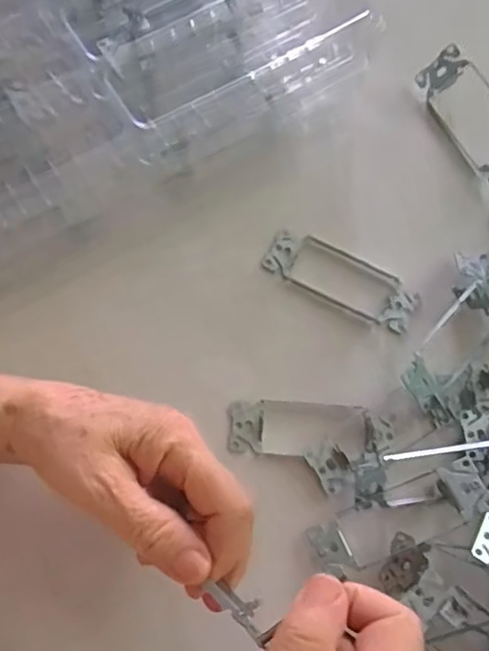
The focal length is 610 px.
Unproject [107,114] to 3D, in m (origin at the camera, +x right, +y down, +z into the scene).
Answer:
(-0.085, -0.128, 0.390)

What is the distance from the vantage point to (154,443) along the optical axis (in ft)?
0.92

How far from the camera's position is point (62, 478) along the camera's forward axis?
27.1cm

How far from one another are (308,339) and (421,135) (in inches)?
6.99

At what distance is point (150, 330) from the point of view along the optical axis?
0.41 metres

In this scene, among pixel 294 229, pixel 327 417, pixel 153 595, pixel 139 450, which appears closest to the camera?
pixel 139 450

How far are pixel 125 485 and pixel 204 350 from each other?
0.490ft

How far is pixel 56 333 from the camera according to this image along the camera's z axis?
39.6cm

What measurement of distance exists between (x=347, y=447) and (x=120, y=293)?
7.10 inches

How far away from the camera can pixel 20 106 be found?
379mm

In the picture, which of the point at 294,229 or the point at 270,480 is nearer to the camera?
the point at 270,480

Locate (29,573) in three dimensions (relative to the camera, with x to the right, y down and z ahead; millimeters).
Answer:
(-132, 152, 350)

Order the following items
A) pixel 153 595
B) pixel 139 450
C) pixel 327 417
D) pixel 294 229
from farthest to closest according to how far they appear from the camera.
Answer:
1. pixel 294 229
2. pixel 327 417
3. pixel 153 595
4. pixel 139 450

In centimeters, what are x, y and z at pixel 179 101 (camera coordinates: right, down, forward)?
(-4.3, -14.2, 41.1)

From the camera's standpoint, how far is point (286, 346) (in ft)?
1.34

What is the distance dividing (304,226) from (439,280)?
3.94 inches

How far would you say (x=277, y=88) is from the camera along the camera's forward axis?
0.41m

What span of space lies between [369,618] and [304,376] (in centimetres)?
17.5

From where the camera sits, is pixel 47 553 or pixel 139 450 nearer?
pixel 139 450

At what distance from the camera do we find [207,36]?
41.7 cm

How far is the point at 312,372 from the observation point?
1.322 feet

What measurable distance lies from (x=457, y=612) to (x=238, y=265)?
0.25 meters
